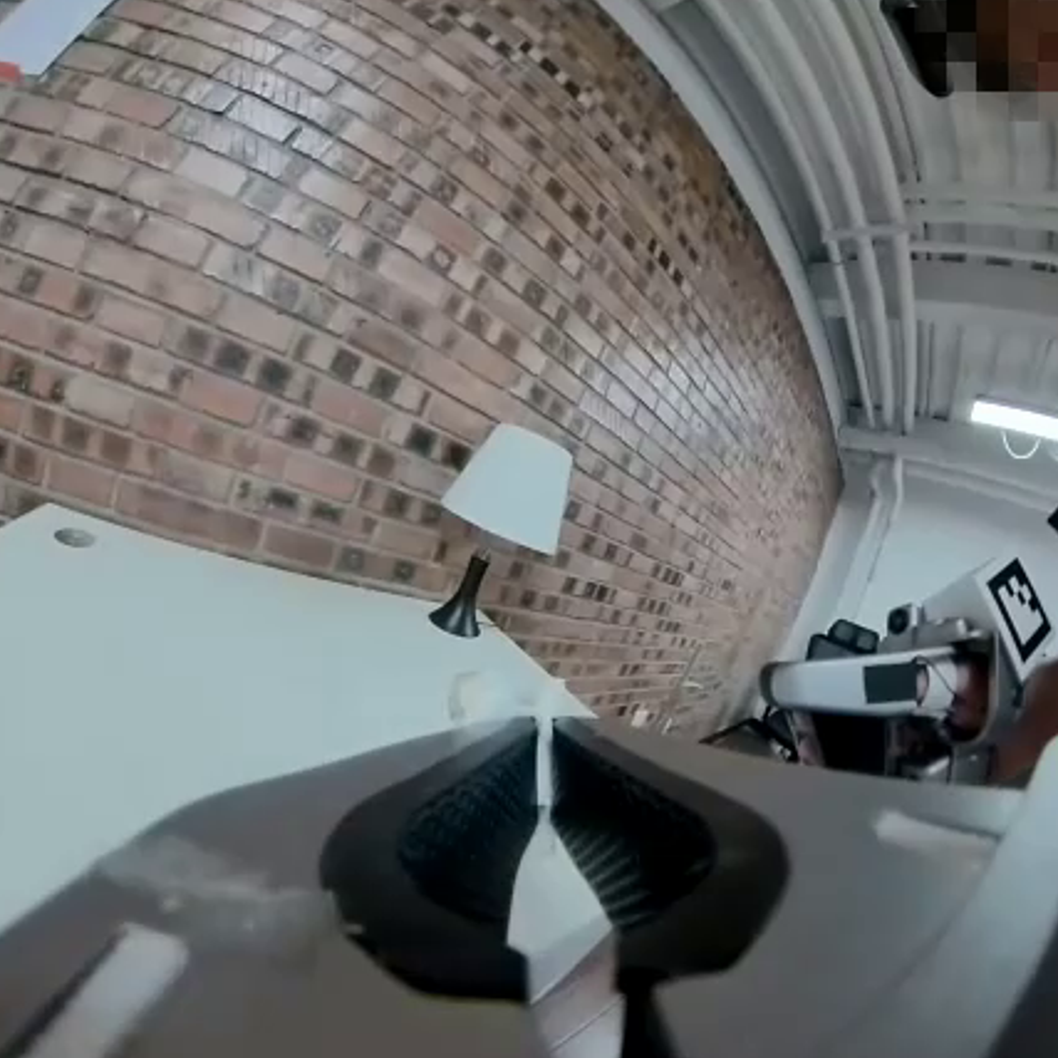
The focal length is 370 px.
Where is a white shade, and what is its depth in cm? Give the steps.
Location: (511, 489)
Edge pixels: (495, 533), (542, 440)
Size in the image = √((542 − 495)² + (533 − 440)²) = 104 px
Real size ≈ 16.6 cm
Depth = focal length × real size / size in the image = 370 × 16.6 / 104 = 59.1 cm
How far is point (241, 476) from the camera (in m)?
0.49
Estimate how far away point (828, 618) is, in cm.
258.3
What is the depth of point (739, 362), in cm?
119.2
